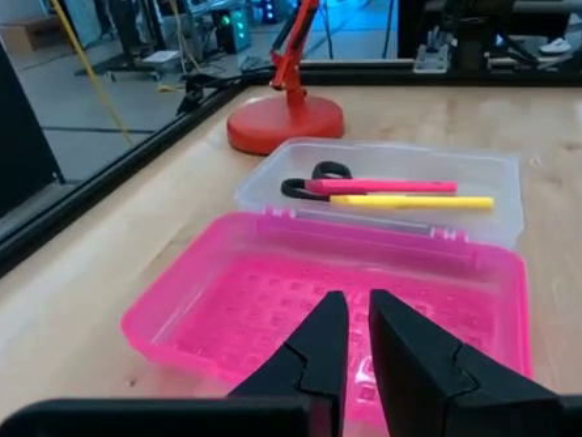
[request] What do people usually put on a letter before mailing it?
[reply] A postage stamp
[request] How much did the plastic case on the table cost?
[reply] I can't tell its price from the photo.
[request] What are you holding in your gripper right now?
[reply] Nothing that I can see.
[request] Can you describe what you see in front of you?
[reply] I see a light wooden table with an open plastic case that has a pink lid and a clear base. A pink and a yellow pen-like item lie in the clear part with some black bands, and a red round stand is behind it. Beyond the table is a floor with cables and various equipment.
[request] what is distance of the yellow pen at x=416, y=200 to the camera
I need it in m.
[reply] 0.369
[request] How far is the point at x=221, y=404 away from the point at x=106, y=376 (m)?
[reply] 0.277
